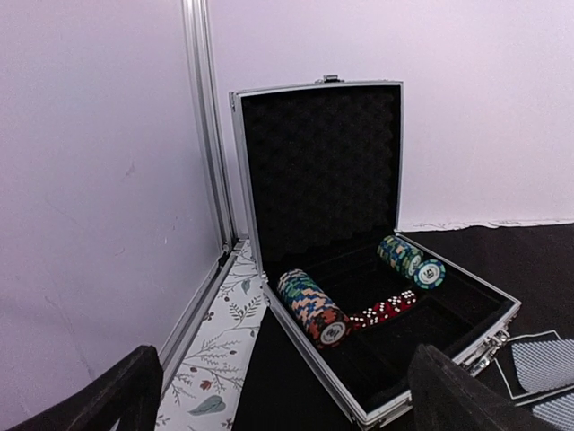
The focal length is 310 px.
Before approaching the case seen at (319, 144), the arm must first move 0.036 m right and 0.015 m up.
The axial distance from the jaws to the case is 0.255 m.
